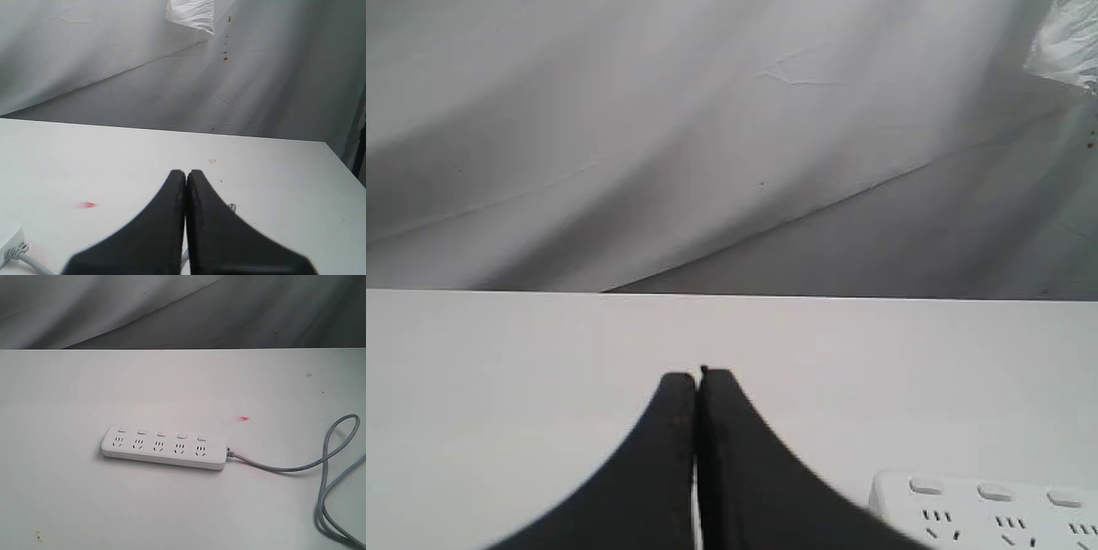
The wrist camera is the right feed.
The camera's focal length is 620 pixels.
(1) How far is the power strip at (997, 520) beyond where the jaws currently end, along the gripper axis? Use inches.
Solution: 7.3 inches
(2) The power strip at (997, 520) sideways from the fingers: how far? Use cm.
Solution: 17.3 centimetres to the right
